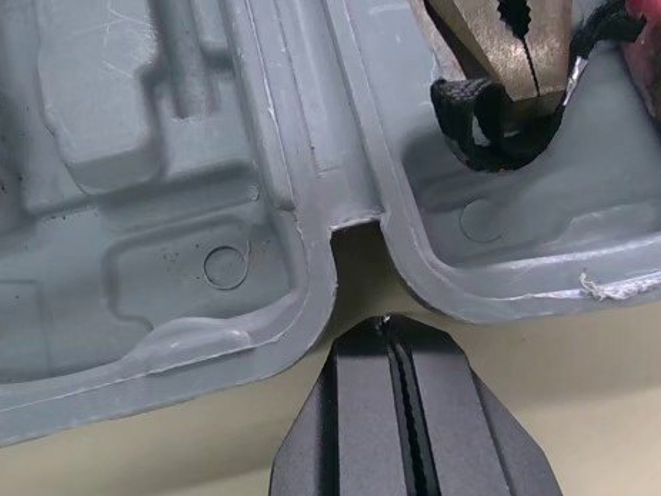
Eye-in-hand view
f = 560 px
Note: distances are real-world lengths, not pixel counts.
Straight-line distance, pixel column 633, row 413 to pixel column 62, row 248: 4 inches.
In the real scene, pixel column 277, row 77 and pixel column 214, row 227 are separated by 1 inch, point to point.
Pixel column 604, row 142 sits 4 inches from the camera.
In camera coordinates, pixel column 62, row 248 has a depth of 4 inches.
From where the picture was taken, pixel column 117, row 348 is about 4 inches away.
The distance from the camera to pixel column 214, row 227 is 4 inches.
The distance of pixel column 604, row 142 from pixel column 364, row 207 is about 2 inches.
